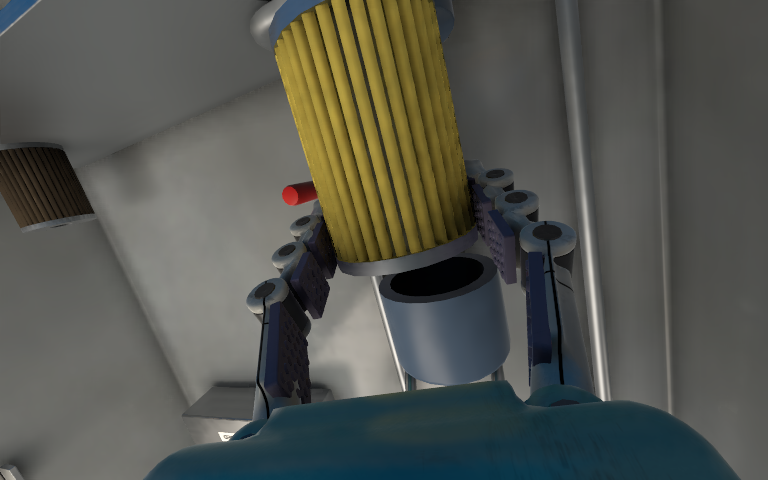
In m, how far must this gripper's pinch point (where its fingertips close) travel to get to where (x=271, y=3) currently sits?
0.188

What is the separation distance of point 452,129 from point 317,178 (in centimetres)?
5.8

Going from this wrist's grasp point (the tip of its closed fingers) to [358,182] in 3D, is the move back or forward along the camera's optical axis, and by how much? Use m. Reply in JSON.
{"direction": "back", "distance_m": 0.043}

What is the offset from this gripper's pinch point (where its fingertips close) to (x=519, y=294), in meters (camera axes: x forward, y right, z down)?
(0.194, 0.155, 0.081)

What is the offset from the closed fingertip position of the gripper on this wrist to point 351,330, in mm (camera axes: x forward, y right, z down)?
(284, -57, 152)

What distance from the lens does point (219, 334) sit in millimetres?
524

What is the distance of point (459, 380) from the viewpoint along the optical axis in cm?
20.5

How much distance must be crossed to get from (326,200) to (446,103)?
60 millimetres

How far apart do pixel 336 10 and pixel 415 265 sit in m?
0.089

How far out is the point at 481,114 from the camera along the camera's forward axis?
29.9 centimetres

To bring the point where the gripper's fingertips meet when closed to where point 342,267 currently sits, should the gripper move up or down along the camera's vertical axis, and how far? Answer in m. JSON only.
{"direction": "down", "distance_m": 0.028}

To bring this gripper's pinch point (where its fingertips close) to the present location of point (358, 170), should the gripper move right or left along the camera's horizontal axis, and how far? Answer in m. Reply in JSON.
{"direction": "left", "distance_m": 0.017}

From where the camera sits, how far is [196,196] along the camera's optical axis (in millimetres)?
444

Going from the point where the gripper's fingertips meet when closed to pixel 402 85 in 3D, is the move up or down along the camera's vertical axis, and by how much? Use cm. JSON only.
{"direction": "up", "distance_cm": 3.8}

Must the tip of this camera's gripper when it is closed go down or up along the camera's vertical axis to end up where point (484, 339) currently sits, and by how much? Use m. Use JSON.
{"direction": "down", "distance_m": 0.086}

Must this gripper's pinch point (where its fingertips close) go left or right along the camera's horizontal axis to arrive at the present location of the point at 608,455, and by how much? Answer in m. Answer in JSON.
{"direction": "right", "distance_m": 0.017}

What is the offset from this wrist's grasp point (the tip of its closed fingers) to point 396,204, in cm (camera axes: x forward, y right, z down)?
(-4.1, -0.3, 0.2)

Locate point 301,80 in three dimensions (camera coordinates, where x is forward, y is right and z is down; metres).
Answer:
(0.104, -0.030, -0.058)

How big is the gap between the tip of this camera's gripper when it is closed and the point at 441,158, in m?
0.047

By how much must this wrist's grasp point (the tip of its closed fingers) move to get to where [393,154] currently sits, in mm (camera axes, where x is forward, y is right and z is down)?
(-48, -4, -15)
